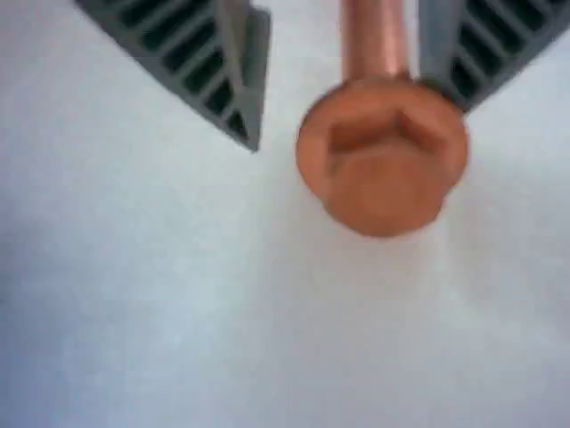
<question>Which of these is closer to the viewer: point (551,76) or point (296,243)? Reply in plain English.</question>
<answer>Point (551,76).</answer>
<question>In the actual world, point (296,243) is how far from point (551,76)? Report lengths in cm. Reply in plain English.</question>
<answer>8.6 cm</answer>
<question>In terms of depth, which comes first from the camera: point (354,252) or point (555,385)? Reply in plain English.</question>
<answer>Point (354,252) is nearer the lens.</answer>
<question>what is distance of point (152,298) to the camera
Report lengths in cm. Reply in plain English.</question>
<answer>Looks like 17.1 cm.</answer>
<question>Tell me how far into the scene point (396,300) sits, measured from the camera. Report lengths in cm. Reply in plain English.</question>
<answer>Looks like 16.3 cm.</answer>
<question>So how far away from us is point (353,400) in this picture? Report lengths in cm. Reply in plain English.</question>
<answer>It's about 22.9 cm away.</answer>
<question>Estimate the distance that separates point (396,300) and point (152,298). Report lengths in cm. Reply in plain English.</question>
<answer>Somewhere around 10.1 cm.</answer>
